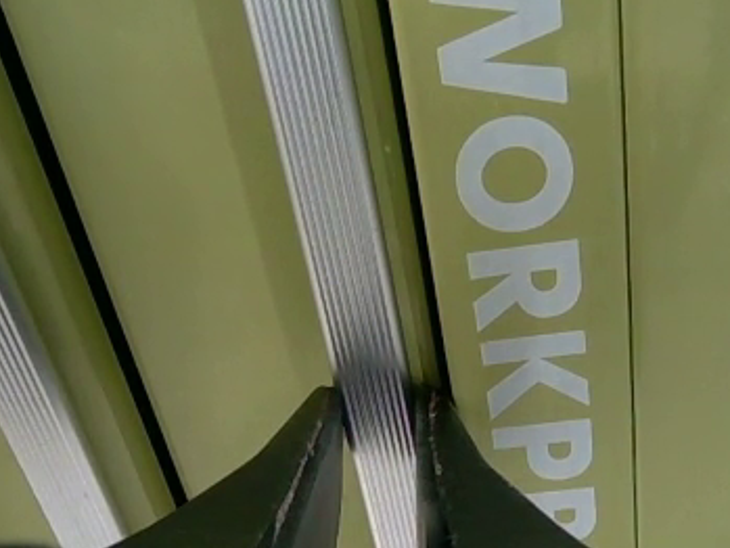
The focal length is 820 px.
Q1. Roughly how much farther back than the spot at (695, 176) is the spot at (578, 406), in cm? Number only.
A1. 2.0

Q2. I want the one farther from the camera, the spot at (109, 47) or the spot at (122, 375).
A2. spot at (122, 375)

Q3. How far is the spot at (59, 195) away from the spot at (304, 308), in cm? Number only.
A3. 4.5

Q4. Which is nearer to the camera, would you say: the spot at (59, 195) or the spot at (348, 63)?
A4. spot at (348, 63)

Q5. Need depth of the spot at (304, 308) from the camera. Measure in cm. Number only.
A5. 14.4

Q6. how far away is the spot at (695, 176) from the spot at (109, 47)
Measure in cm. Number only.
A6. 8.8

